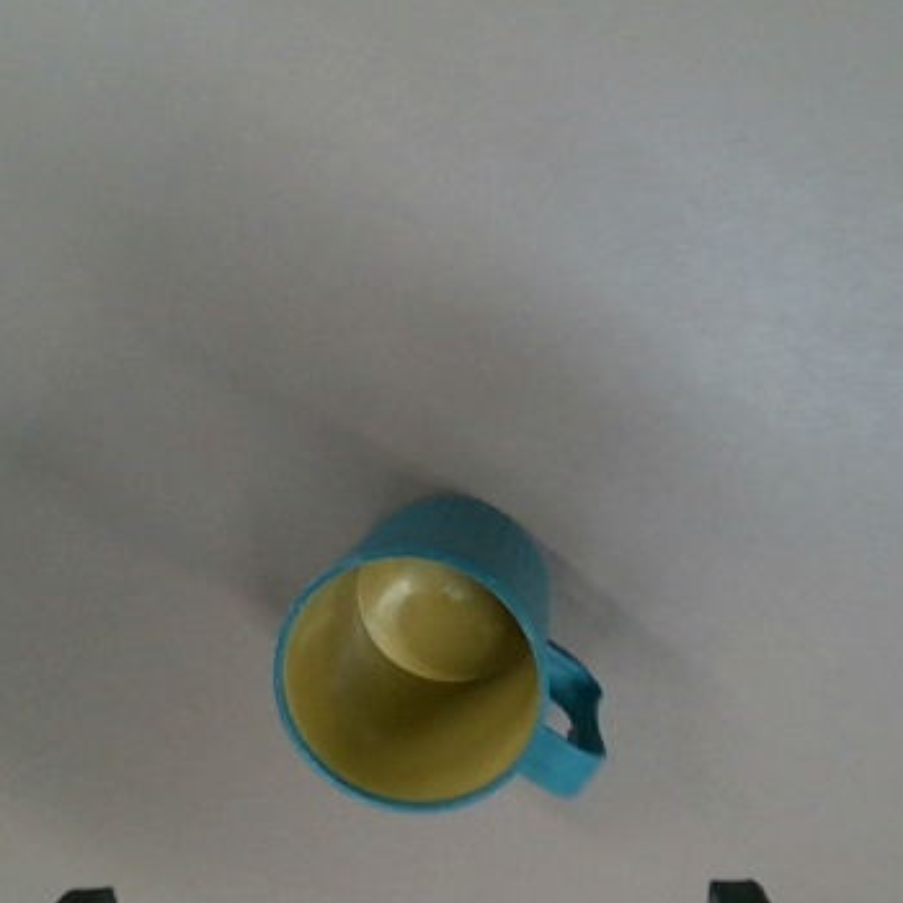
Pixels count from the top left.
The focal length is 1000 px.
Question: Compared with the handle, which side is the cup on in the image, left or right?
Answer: left

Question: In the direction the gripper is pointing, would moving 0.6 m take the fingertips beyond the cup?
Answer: yes

